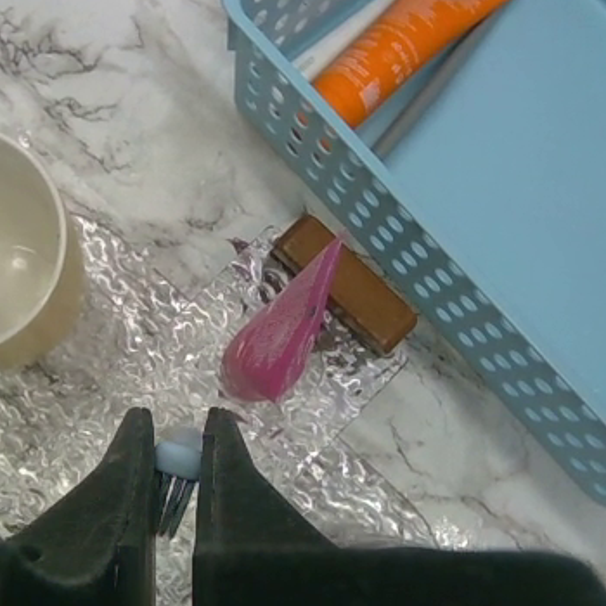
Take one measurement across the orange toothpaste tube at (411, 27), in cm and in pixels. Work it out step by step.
Actual size ≈ 3.3 cm
Opposite edges: (389, 5), (437, 53)
Size in pixels = √((437 − 389)² + (53 − 5)²) = 68 px
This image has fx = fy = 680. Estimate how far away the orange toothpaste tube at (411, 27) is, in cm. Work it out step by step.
Depth = focal length × actual size ÷ size in pixels = 680 × 3.3 ÷ 68 = 33.0 cm
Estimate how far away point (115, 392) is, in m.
0.319
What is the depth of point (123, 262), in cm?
32.8
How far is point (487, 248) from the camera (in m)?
0.334
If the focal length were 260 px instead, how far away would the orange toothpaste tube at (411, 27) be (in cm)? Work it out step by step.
Depth = focal length × actual size ÷ size in pixels = 260 × 3.3 ÷ 68 = 12.6 cm
